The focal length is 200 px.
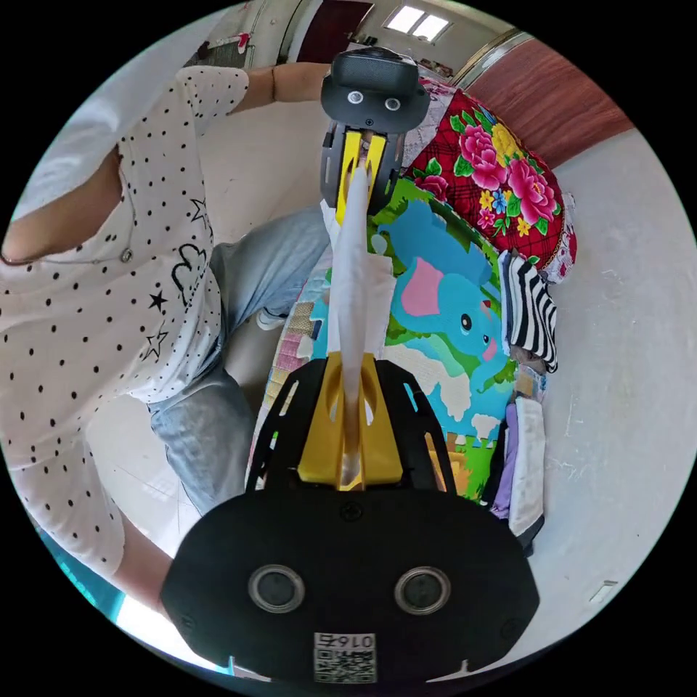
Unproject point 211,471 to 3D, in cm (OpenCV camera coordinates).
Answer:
(-38.9, 32.7, 43.9)

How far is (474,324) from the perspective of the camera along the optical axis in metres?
0.61

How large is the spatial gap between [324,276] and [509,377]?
77.5cm

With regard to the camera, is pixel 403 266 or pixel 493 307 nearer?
pixel 403 266

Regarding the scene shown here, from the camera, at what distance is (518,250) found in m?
0.65

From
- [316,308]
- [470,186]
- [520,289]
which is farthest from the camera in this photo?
[520,289]

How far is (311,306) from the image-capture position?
451 millimetres

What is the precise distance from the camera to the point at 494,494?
547mm

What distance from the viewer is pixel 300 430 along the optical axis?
0.07 meters

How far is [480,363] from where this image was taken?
0.61 m

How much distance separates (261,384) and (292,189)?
3.749 feet

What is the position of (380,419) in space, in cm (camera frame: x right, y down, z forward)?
(1.1, 2.5, 7.7)

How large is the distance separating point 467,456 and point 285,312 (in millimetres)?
893

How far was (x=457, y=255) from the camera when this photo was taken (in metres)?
0.62

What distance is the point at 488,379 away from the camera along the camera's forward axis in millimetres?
620

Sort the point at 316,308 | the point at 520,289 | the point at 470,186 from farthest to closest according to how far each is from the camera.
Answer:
the point at 520,289 > the point at 470,186 > the point at 316,308

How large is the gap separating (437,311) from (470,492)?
2.105 feet

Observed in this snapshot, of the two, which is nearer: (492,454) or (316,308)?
(316,308)

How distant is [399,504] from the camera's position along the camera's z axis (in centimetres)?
4.6

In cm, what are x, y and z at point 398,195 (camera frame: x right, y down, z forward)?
(15.9, -52.5, 54.9)

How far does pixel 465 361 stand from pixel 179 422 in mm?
878

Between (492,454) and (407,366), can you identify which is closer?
(407,366)

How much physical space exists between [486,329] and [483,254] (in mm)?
329
